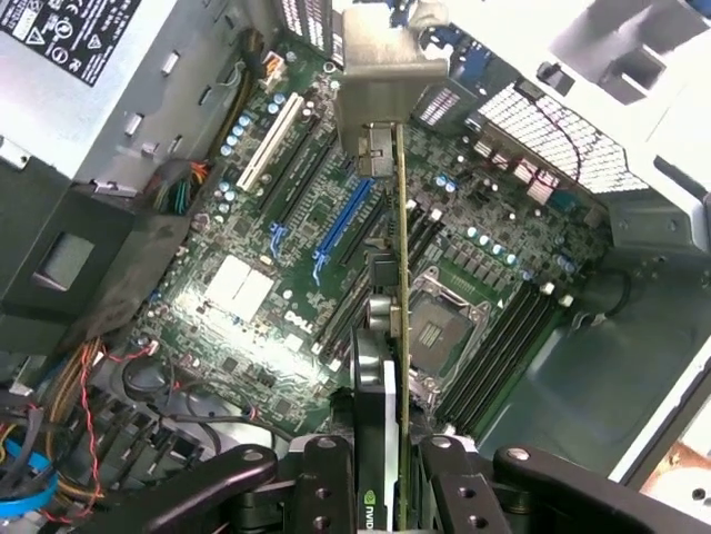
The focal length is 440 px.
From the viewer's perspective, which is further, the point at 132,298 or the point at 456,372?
the point at 456,372

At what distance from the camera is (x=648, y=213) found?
0.281 m

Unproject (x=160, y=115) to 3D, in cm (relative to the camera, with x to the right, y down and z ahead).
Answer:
(-11.5, -9.3, 25.6)

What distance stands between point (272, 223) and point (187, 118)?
0.099 metres

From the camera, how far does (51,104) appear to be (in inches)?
8.18

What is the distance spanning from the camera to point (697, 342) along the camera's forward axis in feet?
0.781

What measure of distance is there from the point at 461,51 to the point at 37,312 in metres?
0.272

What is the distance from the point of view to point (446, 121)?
0.324 metres

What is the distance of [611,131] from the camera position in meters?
0.217

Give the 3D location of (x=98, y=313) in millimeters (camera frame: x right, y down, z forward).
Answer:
(-161, 26, 273)

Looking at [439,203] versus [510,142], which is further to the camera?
[439,203]

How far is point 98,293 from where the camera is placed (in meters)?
0.254

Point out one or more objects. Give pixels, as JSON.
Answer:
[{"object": "gpu", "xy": [394, 333]}]

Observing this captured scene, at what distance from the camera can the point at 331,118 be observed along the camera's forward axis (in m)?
0.355

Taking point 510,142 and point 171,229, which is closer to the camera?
point 171,229

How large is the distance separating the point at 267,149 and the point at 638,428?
0.310 meters

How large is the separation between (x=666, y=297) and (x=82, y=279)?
35.7cm

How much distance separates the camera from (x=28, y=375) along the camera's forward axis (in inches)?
11.31
